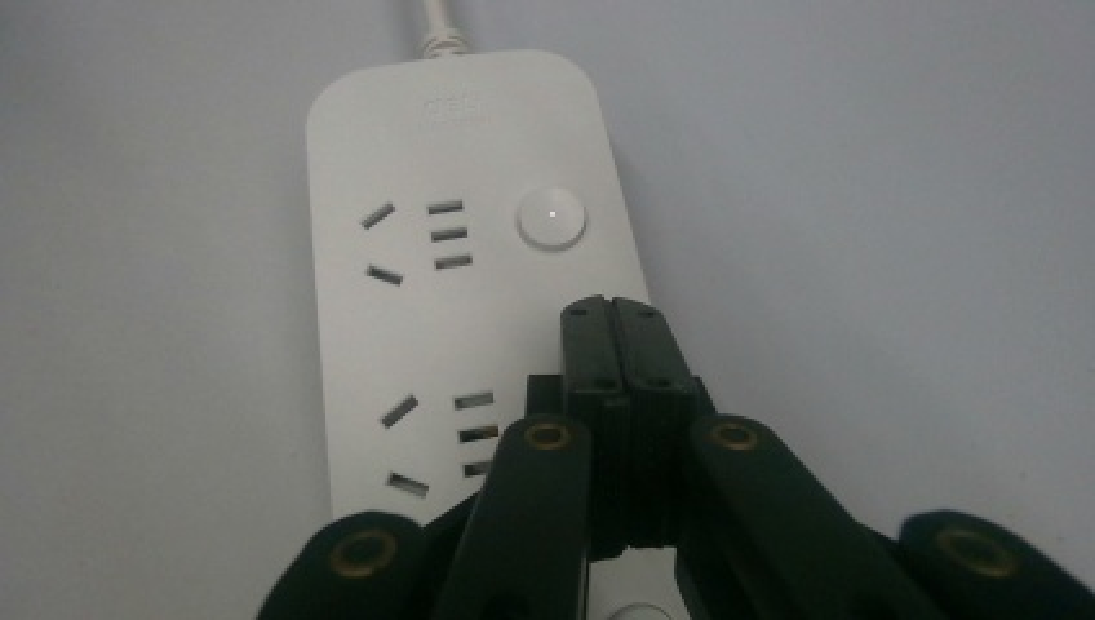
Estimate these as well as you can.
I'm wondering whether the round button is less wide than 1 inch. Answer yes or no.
Yes.
